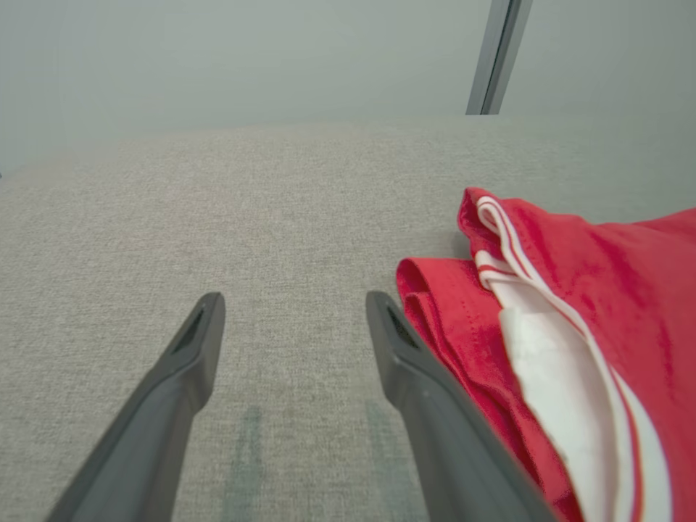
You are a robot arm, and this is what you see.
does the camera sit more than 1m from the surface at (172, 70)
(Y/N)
N.
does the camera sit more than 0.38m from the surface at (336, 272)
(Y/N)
N.
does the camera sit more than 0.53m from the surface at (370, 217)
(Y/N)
N.
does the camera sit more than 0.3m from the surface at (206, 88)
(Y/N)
Y.
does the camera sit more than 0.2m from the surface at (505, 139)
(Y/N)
Y.
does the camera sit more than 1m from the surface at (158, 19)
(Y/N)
N.
